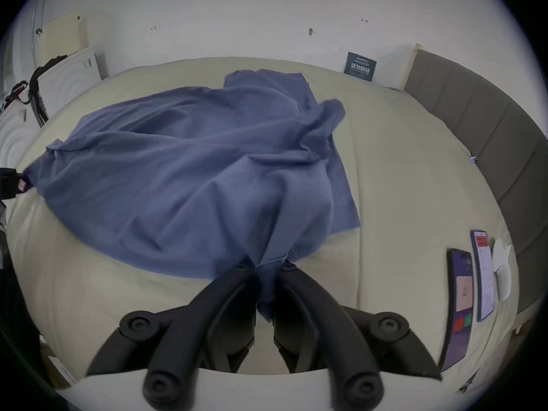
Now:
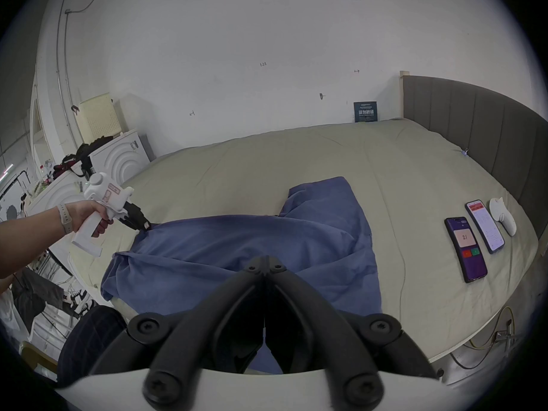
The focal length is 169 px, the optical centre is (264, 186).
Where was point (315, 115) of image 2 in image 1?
[296, 52]
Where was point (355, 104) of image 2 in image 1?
[350, 54]
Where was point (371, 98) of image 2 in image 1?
[371, 56]
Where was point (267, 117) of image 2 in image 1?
[237, 40]
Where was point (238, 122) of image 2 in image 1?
[202, 42]
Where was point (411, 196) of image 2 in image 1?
[406, 183]
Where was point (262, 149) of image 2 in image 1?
[209, 68]
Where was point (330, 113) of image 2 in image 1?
[317, 55]
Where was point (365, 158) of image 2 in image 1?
[343, 103]
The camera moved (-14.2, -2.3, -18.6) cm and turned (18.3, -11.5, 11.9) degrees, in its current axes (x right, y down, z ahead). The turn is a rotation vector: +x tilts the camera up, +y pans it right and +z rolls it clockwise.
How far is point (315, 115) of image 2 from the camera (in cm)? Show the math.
In image 1: (296, 52)
Lens distortion: too large to triangulate
Estimated depth ≈ 107.2 cm
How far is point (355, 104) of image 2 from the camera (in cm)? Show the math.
In image 1: (350, 54)
Lens distortion: too large to triangulate
Estimated depth ≈ 96.7 cm
